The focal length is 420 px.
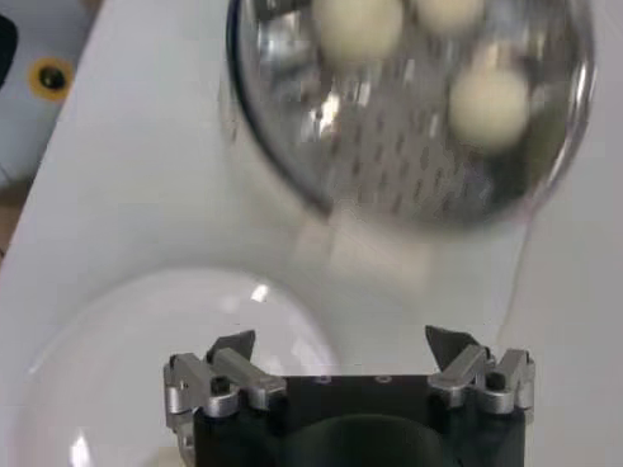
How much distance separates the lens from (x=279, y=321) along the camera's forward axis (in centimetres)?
45.6

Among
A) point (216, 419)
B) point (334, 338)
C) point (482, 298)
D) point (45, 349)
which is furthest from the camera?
point (482, 298)

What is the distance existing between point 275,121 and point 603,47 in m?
0.560

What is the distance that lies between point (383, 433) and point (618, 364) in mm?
528

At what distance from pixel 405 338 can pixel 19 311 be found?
0.415 metres

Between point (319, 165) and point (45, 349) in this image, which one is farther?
point (45, 349)

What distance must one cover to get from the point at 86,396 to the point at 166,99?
1.003ft

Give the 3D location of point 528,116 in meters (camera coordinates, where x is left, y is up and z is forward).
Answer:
(-0.190, 0.103, 0.361)

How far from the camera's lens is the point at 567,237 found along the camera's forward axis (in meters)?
0.563

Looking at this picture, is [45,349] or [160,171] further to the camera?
[160,171]

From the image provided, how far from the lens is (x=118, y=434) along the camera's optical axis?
41.4cm

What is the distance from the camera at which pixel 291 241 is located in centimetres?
47.8

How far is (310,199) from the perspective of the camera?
0.317 meters

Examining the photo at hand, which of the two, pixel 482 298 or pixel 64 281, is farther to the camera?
pixel 482 298

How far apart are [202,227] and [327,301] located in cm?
16.5

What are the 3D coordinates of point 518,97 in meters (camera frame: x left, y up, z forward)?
(-0.178, 0.117, 0.354)

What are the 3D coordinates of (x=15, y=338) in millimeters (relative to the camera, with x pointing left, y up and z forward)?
(277, -98, 395)

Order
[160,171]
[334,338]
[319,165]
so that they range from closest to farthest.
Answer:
1. [319,165]
2. [160,171]
3. [334,338]

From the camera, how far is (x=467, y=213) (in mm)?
355

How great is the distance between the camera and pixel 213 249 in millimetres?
452

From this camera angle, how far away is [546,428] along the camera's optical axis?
48.4 centimetres

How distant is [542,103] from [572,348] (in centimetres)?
32.9

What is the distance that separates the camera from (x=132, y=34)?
43.4 cm
